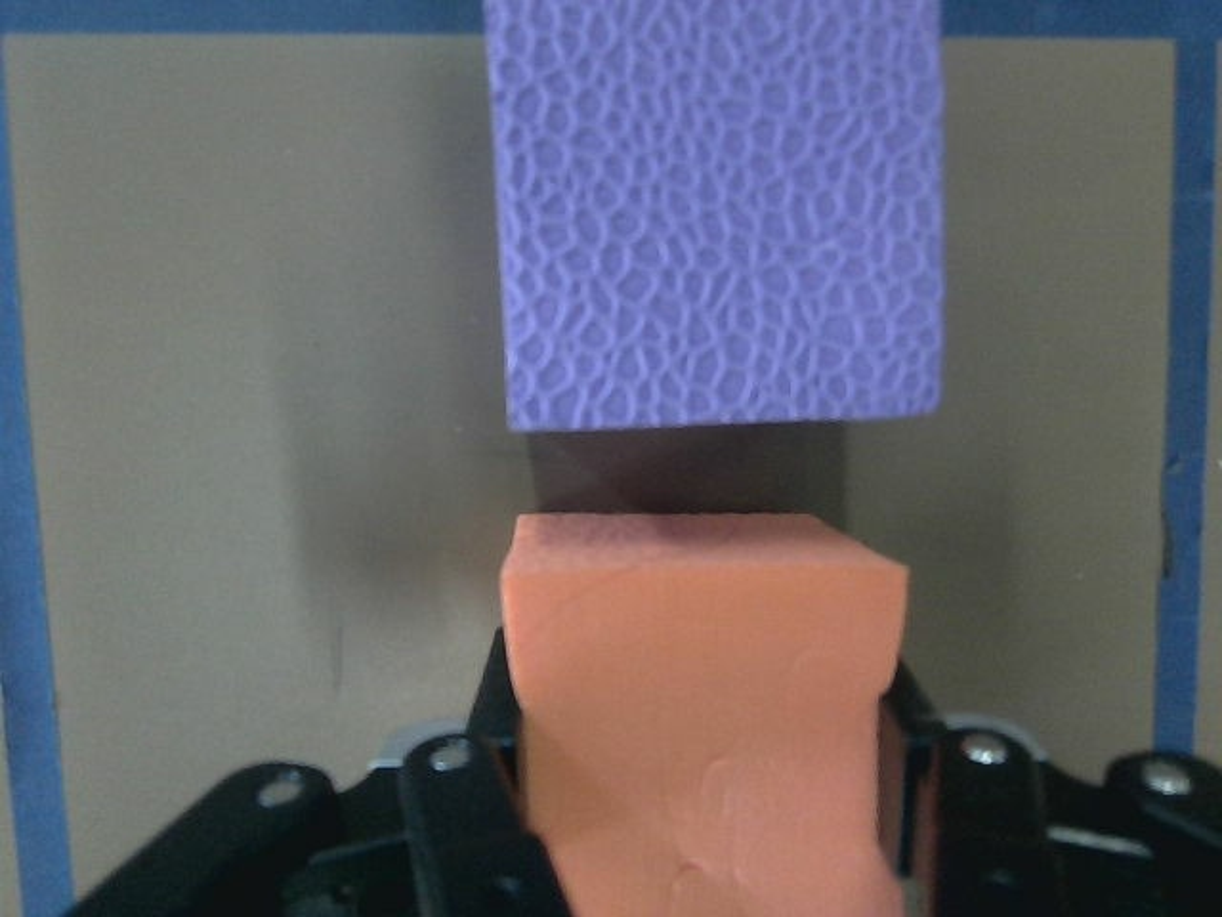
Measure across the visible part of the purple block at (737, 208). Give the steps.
Actual size ≈ 5.8 cm
Opposite edges: (498, 216), (942, 202)
Size in pixels = √((942 - 498)² + (216 - 202)²) = 444 px
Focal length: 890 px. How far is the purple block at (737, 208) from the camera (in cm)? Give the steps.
Distance from the camera = focal length · actual size / size in pixels = 890 · 5.8 / 444 = 11.6 cm
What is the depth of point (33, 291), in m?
0.169
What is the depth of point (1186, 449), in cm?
19.5
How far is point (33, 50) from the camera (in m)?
0.166
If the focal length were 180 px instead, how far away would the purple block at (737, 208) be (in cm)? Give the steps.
Distance from the camera = focal length · actual size / size in pixels = 180 · 5.8 / 444 = 2.4 cm
